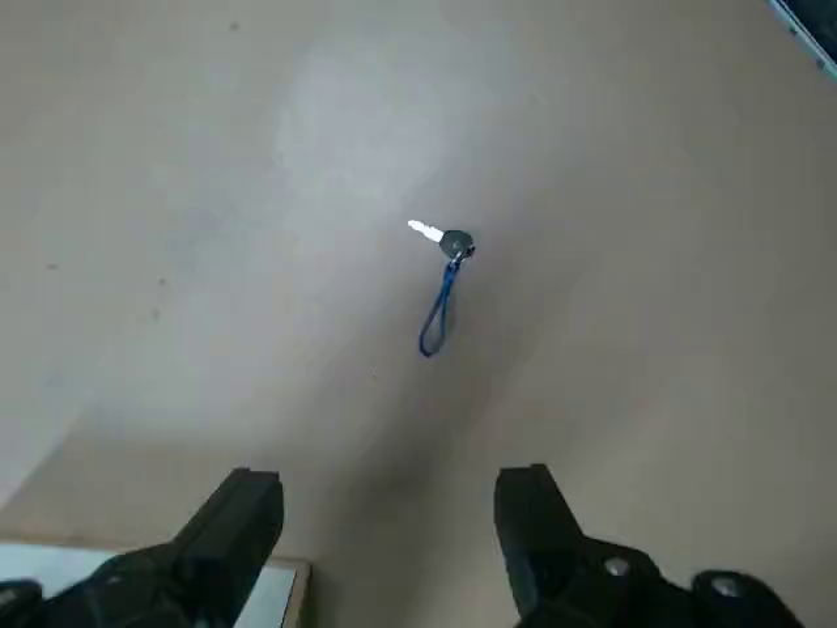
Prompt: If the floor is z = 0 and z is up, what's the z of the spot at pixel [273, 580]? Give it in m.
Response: 0.038

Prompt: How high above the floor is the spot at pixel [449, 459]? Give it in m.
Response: 0.000

